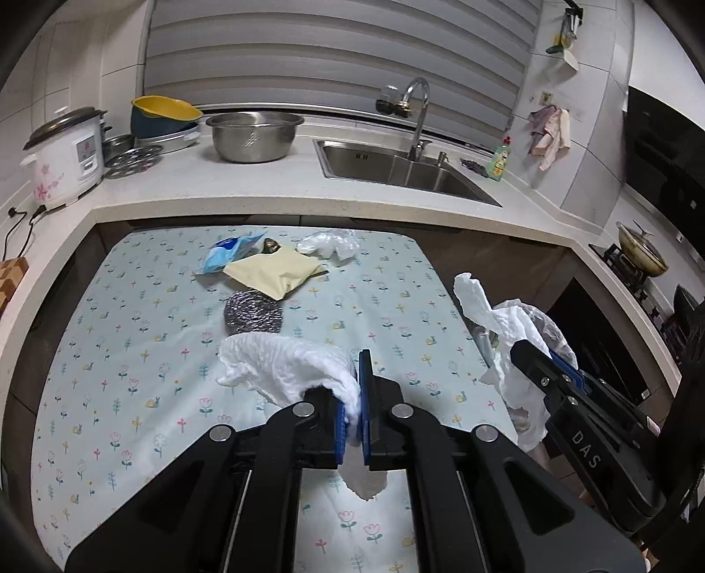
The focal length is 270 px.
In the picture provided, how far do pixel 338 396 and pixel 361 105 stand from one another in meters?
1.129

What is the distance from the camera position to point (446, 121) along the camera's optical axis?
101.9 cm

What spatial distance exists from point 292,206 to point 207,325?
0.966 ft

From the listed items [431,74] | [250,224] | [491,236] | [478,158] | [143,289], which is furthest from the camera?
[478,158]

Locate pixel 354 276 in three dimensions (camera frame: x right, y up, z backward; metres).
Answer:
(0.002, 0.017, -0.463)

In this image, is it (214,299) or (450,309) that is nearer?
(214,299)

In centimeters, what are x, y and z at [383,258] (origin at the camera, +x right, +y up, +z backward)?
(5.7, 5.2, -51.7)

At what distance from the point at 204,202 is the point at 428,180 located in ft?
2.827

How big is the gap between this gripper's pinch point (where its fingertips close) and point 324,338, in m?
0.233

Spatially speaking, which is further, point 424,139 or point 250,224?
point 424,139

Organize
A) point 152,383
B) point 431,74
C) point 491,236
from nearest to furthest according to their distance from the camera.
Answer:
1. point 152,383
2. point 491,236
3. point 431,74

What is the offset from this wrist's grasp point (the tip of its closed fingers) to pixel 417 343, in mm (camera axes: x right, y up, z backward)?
(93, -47, -248)

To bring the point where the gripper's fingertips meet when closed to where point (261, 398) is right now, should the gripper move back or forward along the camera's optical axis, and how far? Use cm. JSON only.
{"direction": "forward", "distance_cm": 14.7}

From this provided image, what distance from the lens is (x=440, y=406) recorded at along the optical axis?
30.6cm

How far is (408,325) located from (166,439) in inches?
14.21

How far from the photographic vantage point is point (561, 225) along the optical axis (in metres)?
0.870

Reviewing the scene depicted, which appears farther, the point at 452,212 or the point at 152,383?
the point at 452,212

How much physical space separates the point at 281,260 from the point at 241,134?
16.10 inches

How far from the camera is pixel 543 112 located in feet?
2.585

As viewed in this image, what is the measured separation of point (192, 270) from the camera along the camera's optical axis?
405 millimetres

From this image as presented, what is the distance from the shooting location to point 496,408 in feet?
1.016

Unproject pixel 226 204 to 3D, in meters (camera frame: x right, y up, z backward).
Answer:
(-0.251, 0.162, -0.477)

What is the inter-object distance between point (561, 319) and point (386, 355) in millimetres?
988

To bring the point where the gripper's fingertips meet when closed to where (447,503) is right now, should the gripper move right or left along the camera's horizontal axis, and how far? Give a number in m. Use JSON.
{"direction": "right", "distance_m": 0.020}

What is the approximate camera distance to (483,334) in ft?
1.347

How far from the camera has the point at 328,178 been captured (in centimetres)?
60.5

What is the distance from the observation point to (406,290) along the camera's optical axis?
1.513 ft
